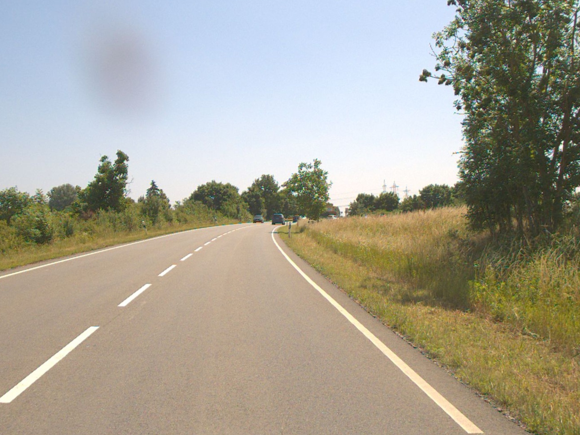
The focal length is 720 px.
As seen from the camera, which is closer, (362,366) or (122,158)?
(362,366)

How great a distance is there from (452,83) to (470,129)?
59.8 inches

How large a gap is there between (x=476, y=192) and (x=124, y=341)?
1543 cm

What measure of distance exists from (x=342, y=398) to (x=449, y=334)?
3732 millimetres

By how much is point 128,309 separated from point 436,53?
13978mm

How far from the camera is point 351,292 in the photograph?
1455 cm

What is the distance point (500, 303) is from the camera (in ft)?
38.0

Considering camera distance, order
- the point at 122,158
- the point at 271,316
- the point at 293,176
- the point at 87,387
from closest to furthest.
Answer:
the point at 87,387, the point at 271,316, the point at 122,158, the point at 293,176

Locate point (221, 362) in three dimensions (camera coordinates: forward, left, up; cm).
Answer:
(736, 70, -142)

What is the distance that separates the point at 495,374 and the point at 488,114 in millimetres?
12922

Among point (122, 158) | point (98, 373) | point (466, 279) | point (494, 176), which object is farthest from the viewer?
point (122, 158)

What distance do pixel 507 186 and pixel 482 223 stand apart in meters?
2.55

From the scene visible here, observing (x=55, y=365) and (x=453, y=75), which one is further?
(x=453, y=75)

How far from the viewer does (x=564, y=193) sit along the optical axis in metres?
18.6

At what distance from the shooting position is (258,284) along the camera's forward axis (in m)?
15.6

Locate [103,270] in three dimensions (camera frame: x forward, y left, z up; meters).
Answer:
(18.34, 4.80, -1.30)

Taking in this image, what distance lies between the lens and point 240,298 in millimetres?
12895

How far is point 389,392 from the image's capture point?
6261mm

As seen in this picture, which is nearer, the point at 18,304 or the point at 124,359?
the point at 124,359

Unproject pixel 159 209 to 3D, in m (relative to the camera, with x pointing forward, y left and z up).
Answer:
(63.73, 11.63, 0.67)

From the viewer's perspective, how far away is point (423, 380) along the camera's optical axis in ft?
22.3

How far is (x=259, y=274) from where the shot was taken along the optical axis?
1822 centimetres

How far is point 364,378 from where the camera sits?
6785 mm
